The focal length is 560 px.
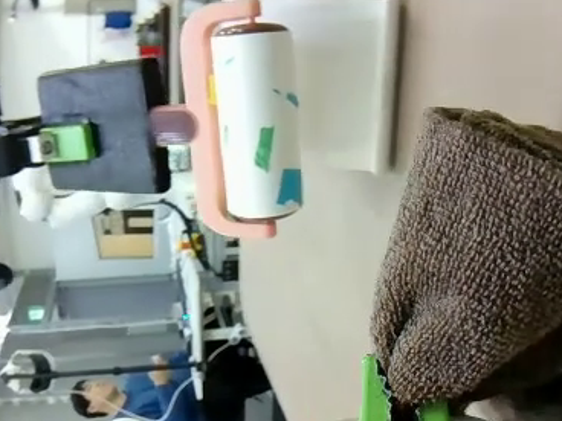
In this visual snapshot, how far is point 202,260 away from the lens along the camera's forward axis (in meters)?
2.257

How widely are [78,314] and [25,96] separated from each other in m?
2.241

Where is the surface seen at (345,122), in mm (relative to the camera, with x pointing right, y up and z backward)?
(39, 53, -332)

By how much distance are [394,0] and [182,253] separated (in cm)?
226.1

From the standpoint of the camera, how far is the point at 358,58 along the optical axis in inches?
12.48

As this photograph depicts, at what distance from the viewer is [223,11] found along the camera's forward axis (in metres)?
0.276

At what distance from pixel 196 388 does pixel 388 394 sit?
238.7 cm

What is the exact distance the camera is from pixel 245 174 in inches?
11.34

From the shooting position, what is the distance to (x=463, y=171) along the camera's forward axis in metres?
0.119

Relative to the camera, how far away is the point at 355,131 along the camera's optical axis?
330 millimetres

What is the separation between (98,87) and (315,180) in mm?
220

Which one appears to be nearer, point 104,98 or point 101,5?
point 104,98

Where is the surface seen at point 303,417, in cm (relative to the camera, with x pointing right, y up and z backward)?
(2.2, -21.2, -54.5)

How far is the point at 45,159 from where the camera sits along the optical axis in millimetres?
322

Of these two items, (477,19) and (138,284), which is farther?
(138,284)

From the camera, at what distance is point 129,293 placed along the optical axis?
5.375 m

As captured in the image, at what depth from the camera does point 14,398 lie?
3964mm

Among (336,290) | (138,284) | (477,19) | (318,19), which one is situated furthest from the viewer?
(138,284)

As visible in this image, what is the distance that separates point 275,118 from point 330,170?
16.1cm

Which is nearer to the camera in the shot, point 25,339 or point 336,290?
point 336,290

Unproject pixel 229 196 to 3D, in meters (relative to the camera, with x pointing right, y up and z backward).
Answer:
(-0.027, 0.008, -0.298)

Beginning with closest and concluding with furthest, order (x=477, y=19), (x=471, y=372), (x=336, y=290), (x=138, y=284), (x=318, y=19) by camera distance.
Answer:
(x=471, y=372) → (x=477, y=19) → (x=318, y=19) → (x=336, y=290) → (x=138, y=284)

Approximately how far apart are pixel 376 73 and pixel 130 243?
286.1 centimetres
